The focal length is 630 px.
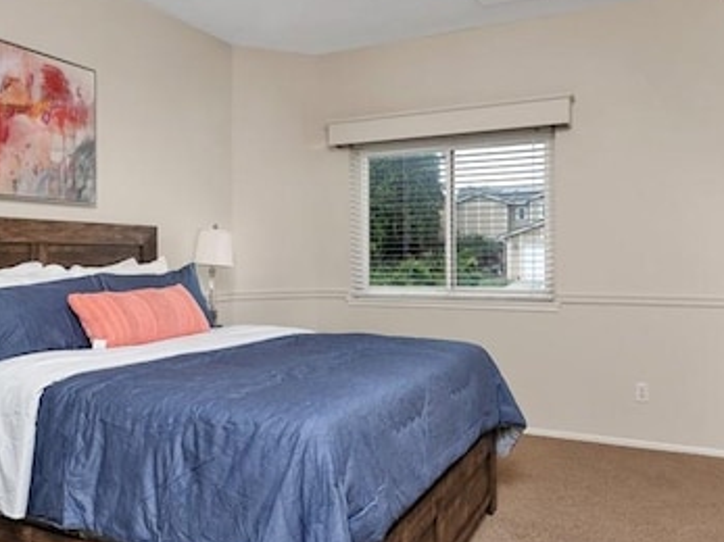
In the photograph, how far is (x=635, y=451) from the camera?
153 inches

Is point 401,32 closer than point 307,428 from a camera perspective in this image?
No

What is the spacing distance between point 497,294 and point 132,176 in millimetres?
2517

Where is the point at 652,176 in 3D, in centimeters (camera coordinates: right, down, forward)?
(178, -58, 395)

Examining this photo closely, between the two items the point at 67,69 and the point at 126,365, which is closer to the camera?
the point at 126,365

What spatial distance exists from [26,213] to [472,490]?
253 centimetres

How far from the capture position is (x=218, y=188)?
457cm

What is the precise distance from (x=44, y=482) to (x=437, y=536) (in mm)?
1267

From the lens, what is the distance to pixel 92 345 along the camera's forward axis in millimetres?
2621

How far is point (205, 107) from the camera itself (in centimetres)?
445

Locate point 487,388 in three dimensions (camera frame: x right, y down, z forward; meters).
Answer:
(0.54, 0.52, 2.77)

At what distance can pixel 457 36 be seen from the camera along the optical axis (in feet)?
14.7

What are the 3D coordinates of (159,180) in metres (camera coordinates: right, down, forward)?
(-1.30, -0.58, 4.04)

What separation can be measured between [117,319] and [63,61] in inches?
60.8

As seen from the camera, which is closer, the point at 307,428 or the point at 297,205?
the point at 307,428

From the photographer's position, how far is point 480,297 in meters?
4.44

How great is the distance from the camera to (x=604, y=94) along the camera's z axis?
4.08m

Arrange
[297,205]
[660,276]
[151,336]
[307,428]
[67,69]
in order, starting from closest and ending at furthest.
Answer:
[307,428]
[151,336]
[67,69]
[660,276]
[297,205]

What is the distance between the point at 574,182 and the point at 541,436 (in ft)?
5.52

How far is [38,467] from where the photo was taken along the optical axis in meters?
1.90

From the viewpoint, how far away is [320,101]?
4.92 meters

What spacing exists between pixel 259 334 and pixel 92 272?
877 mm

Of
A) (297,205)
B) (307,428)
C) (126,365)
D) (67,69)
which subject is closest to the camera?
(307,428)
